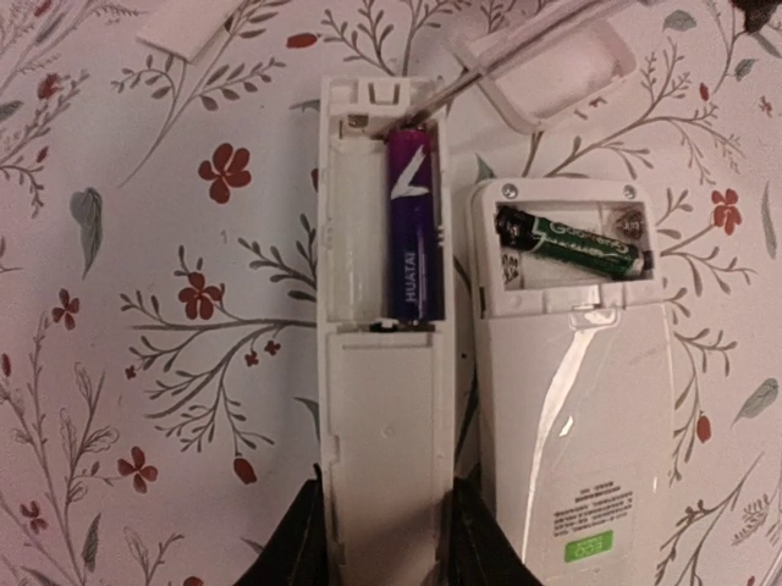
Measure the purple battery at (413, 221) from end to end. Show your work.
Physical size ≈ 4.2 cm
Endpoints: (412, 129), (415, 322)
Size in pixels = √((415 - 412)² + (322 - 129)²) = 193 px
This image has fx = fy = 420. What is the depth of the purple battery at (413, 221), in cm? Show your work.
Depth = focal length · physical size / size in pixels = 420 · 4.2 / 193 = 9.1 cm
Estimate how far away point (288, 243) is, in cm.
10.8
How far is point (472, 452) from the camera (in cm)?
10.6
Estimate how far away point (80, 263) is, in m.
0.11
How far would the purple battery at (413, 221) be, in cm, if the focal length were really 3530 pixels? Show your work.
Depth = focal length · physical size / size in pixels = 3530 · 4.2 / 193 = 76.8 cm
